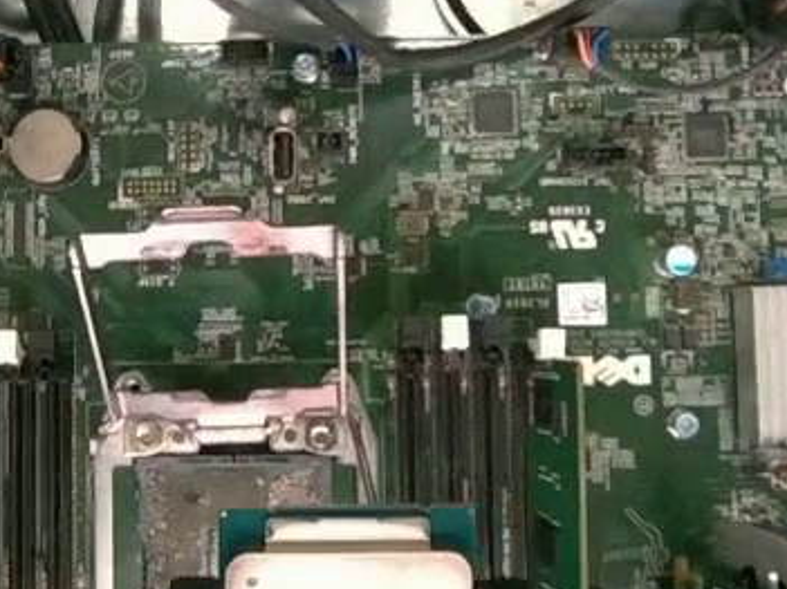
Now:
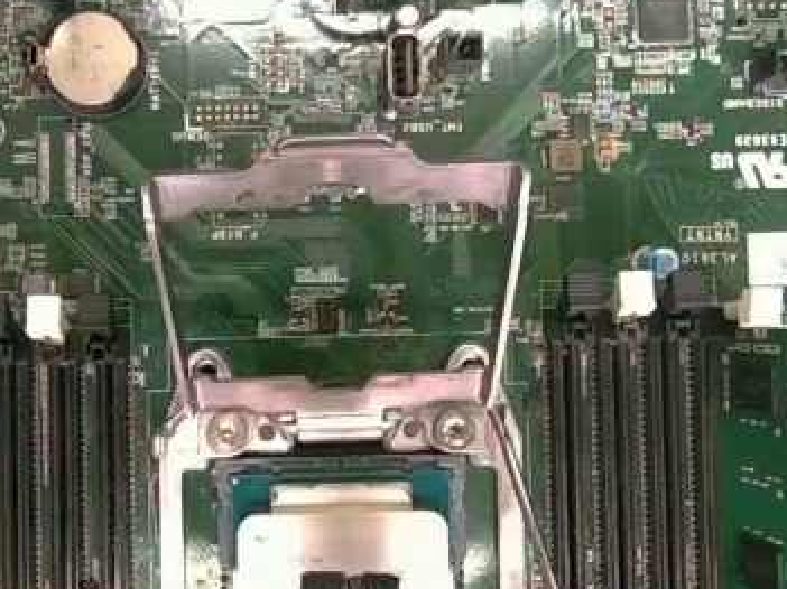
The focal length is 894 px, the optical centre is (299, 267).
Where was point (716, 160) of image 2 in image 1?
[534, 226]
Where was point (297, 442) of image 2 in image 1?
[200, 444]
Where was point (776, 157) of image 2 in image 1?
[582, 224]
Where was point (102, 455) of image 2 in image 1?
[50, 453]
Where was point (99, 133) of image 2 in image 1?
[52, 202]
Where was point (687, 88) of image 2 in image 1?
[511, 170]
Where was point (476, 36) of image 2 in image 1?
[340, 131]
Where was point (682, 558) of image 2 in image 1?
[499, 535]
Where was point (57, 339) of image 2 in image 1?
[14, 363]
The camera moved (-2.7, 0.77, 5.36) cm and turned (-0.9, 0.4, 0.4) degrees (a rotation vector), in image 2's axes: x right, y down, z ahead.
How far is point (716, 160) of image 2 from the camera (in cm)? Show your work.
Match in image 1: (534, 226)
Lens distortion: small
Without the rotation = (534, 226) rotated by (0.9, -0.4, -0.4) degrees = (527, 210)
Disparity in x = 527 - 716 = -189 px
Pixels from centre = 527 - 299 = 228 px
Depth = (focal length * move right - pixels from centre * move ahead) / disparity = (894 * (-2.7) - 228 * 5.36) / (-189) = (-2413.8 - 1222.08) / (-189) = -3635.88 / (-189) = 19.2 cm
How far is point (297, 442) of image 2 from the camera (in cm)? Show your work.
Match in image 1: (200, 444)
Lens distortion: small
Without the rotation = (200, 444) rotated by (0.9, -0.4, -0.4) degrees = (195, 430)
Disparity in x = 195 - 297 = -102 px
Pixels from centre = 195 - 299 = -104 px
Depth = (focal length * move right - pixels from centre * move ahead) / disparity = (894 * (-2.7) - (-104) * 5.36) / (-102) = (-2413.8 - (-557.44)) / (-102) = -1856.36 / (-102) = 18.2 cm
